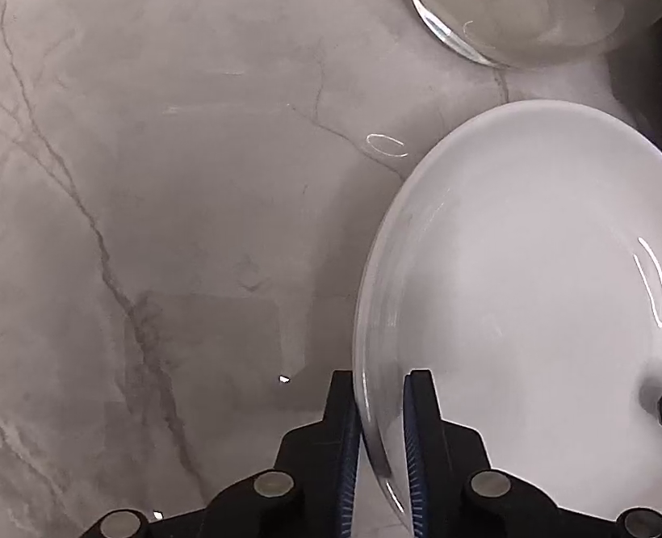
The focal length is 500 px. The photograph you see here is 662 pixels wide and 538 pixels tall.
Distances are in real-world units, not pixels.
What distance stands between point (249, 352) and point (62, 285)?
54 millimetres

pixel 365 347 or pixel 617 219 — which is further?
pixel 617 219

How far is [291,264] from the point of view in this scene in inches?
5.36

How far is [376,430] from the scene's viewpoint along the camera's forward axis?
11.6cm

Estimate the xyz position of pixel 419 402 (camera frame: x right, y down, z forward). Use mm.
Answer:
(19, 29, 104)

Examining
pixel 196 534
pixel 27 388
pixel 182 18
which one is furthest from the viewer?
pixel 182 18

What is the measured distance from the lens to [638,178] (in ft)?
0.486

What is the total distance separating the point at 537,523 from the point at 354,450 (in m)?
0.046

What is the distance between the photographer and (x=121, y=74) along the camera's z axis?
0.430ft

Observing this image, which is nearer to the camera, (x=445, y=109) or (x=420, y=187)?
(x=420, y=187)

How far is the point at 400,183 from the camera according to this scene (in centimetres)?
14.7

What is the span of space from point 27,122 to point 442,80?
132 millimetres

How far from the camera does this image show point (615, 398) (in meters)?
0.148

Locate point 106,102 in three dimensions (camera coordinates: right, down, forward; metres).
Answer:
(-0.065, -0.047, 0.129)

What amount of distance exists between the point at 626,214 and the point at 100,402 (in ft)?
0.578

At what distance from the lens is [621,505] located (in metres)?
0.139

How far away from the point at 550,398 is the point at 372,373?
0.207 ft

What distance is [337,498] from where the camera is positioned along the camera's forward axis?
0.079 meters

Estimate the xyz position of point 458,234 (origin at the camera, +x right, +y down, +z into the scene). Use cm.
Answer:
(3.7, -1.0, 14.2)

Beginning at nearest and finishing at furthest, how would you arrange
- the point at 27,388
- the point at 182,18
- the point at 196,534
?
the point at 196,534 < the point at 27,388 < the point at 182,18

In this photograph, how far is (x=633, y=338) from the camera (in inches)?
6.02

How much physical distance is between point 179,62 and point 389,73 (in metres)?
0.066

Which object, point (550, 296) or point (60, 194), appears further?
point (550, 296)
